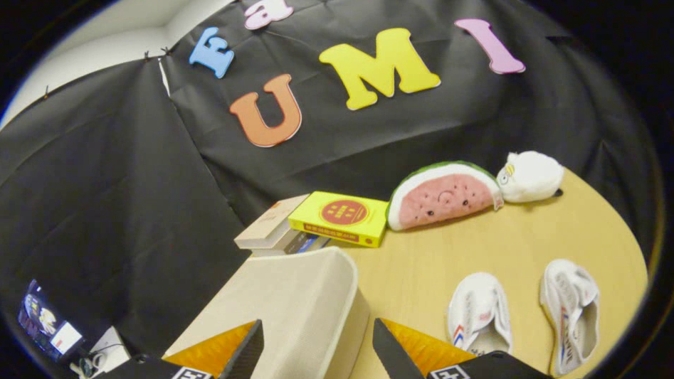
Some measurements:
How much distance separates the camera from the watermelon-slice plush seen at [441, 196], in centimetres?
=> Close to 49.1 centimetres.
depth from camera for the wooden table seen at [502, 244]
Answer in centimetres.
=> About 37.1 centimetres.
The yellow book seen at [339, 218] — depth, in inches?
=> 24.4 inches or so.
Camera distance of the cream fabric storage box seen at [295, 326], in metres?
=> The depth is 0.225 metres.
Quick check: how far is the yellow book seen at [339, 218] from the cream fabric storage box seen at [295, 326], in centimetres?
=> It's about 42.5 centimetres.
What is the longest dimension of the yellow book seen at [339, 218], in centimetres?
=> 26.7 centimetres, roughly.
